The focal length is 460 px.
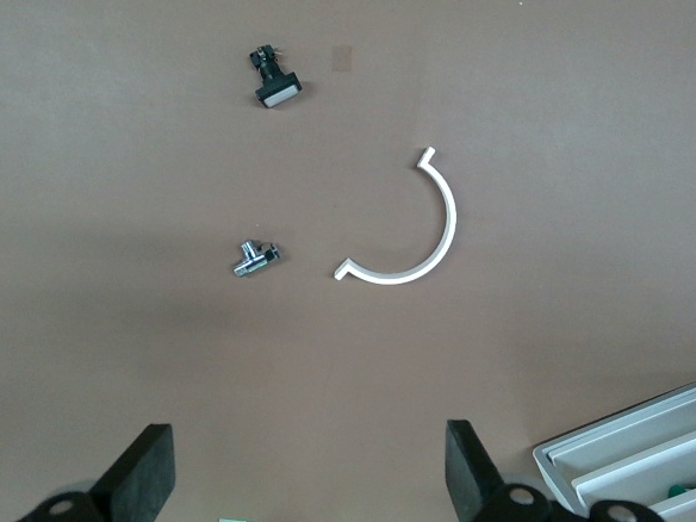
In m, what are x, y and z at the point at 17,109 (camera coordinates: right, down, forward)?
(-0.401, -0.184, 0.548)

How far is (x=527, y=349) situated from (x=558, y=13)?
1.344 feet

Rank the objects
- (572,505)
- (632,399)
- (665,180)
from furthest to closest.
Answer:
1. (632,399)
2. (665,180)
3. (572,505)

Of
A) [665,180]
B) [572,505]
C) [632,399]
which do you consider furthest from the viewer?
[632,399]

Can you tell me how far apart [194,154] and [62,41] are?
0.199 meters

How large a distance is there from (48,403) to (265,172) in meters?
0.438

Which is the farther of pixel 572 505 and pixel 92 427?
pixel 92 427

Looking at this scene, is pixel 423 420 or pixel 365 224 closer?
pixel 365 224

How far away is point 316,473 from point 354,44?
562 mm

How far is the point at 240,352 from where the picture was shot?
60.8 centimetres

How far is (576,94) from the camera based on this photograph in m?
0.547

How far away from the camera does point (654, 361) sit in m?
0.612

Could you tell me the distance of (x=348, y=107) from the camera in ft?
1.801

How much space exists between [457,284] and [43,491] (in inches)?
25.56

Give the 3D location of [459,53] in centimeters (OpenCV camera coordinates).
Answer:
(13.0, -24.3, 53.8)

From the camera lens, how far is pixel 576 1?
0.527 metres

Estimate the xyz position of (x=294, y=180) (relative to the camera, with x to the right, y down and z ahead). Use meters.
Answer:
(-0.065, -0.099, 0.566)

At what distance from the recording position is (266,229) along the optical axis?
1.893ft

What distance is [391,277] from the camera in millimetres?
579

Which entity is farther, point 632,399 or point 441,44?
point 632,399

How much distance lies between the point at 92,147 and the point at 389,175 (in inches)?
14.38

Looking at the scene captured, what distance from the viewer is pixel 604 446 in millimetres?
604

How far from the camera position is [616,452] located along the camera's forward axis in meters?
0.600
